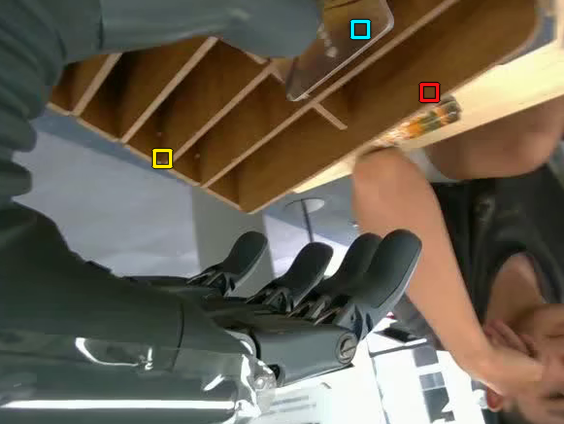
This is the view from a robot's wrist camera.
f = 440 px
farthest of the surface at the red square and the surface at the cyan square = The surface at the red square
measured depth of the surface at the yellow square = 26cm
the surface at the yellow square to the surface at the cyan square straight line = 15cm
